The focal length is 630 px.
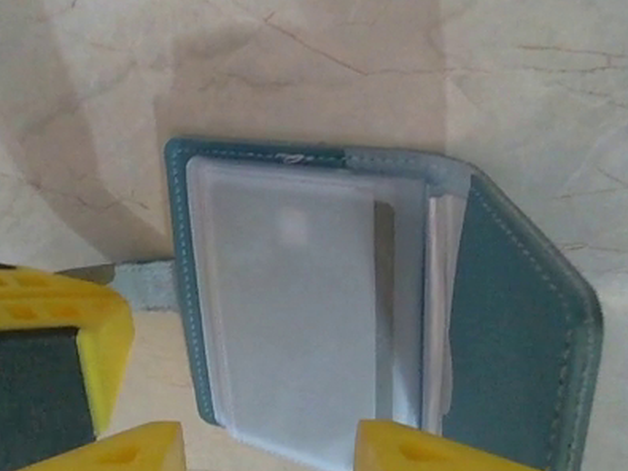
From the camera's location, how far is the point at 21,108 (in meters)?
0.212

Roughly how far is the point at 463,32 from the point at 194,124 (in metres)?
0.081

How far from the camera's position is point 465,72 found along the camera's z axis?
0.146 meters

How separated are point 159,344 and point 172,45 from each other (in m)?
0.108

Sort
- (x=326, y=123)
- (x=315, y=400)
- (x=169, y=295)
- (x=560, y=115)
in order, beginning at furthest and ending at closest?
1. (x=169, y=295)
2. (x=315, y=400)
3. (x=326, y=123)
4. (x=560, y=115)

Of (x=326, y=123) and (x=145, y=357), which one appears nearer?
(x=326, y=123)

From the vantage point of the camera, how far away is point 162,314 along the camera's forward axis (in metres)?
0.219

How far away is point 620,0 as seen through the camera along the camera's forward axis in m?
0.128

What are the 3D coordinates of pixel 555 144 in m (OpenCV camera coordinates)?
(0.054, -0.020, 0.144)

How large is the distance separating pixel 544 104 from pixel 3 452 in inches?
6.05

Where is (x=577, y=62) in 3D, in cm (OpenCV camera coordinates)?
(5.5, -3.7, 13.6)

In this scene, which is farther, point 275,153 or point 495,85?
point 275,153

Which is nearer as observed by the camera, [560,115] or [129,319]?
[560,115]

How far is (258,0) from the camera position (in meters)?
0.160

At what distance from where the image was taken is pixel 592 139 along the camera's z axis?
140 millimetres

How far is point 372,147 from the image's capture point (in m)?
0.162

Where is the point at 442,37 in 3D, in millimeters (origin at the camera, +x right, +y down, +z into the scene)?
(29, -46, 145)

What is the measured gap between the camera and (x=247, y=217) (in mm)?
177

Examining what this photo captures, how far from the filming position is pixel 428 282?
15.7cm

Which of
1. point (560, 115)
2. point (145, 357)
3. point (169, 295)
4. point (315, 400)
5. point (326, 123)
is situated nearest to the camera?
point (560, 115)

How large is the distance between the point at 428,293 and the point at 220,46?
0.284ft

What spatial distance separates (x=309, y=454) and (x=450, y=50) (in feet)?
0.413

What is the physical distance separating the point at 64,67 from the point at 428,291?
13.6cm
